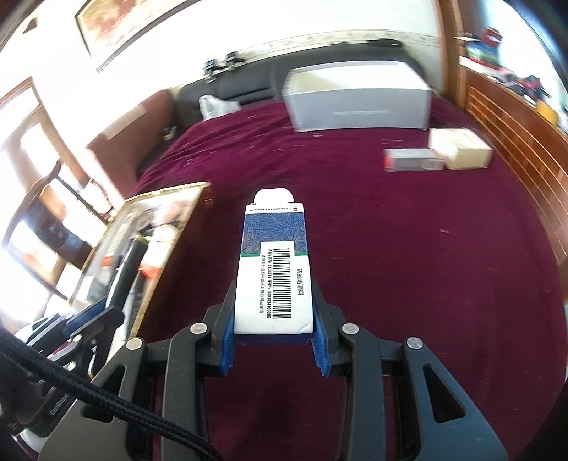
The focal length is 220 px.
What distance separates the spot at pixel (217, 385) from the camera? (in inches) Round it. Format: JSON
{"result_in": 7}
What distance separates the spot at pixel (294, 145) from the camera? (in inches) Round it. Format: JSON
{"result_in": 16}
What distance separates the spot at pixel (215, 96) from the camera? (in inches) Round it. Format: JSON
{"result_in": 51}
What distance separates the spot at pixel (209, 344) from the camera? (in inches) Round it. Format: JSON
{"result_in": 3}
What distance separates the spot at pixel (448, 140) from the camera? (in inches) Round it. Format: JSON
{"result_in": 10}
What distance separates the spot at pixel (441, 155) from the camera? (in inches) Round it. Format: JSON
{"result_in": 11}
